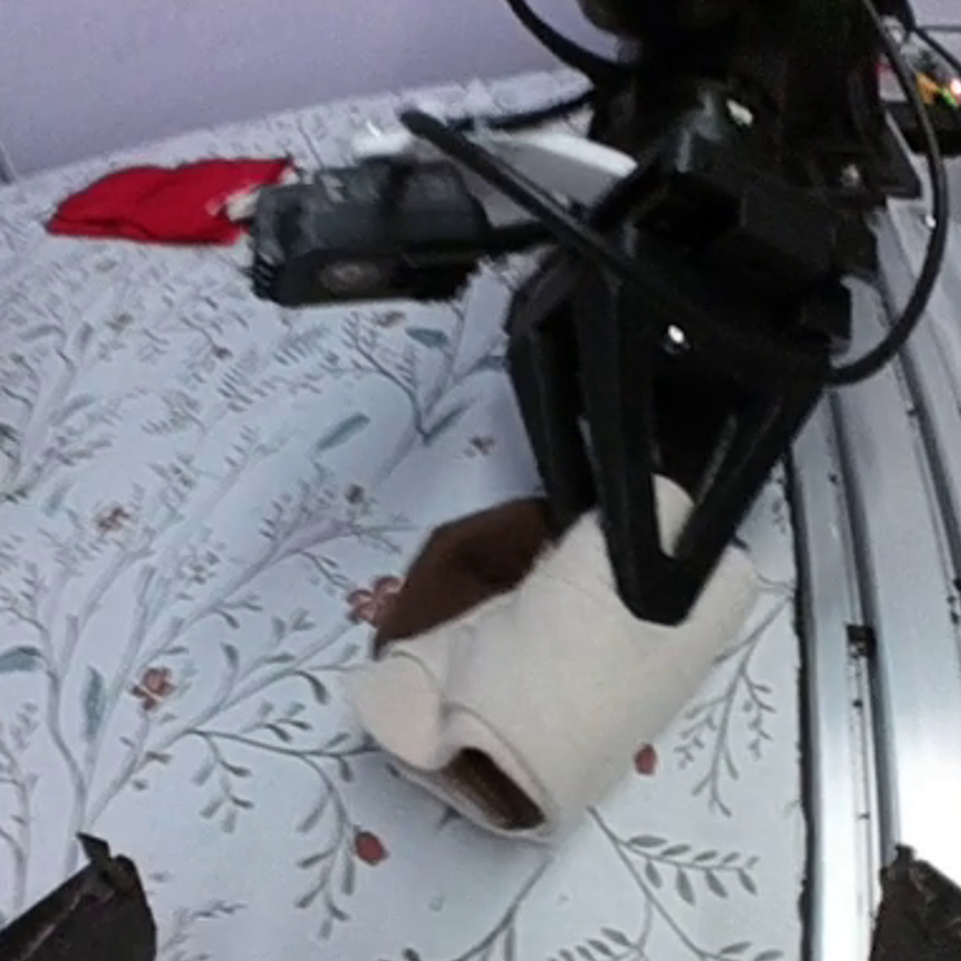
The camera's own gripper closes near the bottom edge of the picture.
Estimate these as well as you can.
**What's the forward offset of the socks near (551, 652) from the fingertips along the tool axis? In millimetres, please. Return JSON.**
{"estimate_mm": 81}

